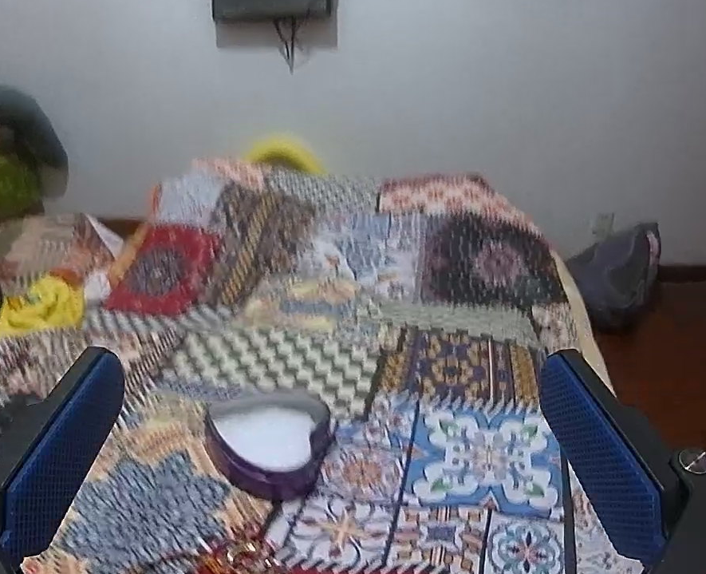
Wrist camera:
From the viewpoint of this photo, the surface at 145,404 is 43 cm away.
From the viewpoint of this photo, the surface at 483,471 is 37 cm away.
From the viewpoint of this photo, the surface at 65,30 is 145 cm away.
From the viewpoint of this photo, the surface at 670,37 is 135 cm away.
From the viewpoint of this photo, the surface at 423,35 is 144 cm away.
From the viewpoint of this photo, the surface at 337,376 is 48 cm away.
